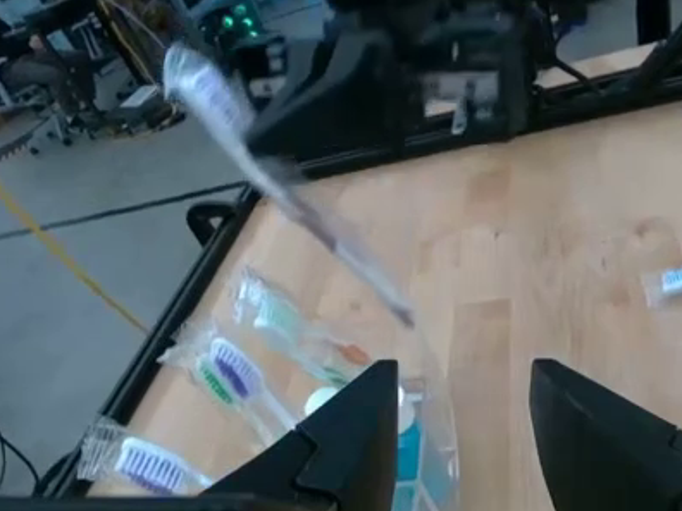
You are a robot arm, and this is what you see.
* **pixel (104, 369) depth:** 2.21 m
* **pixel (548, 279) → pixel (675, 61) length:** 0.33 m
* **depth at pixel (675, 61):** 0.58 m
* **pixel (548, 279) camera range:** 0.45 m
* **estimated depth of pixel (73, 31):** 4.64 m
